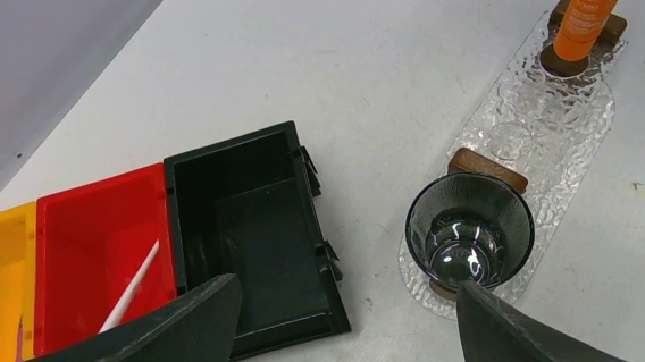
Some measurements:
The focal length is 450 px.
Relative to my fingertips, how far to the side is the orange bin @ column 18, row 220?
Left: 30.7 cm.
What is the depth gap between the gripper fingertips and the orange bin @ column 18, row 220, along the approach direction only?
17.8 cm.
